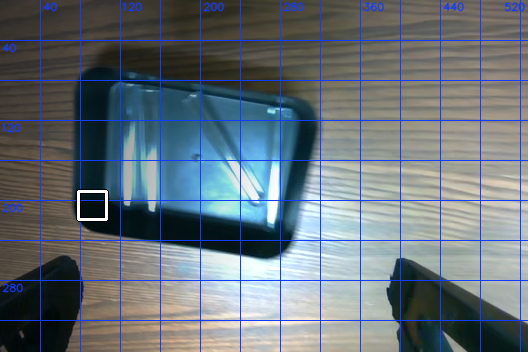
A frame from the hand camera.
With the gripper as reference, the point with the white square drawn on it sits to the left.
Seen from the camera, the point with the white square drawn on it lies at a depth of 11 in.
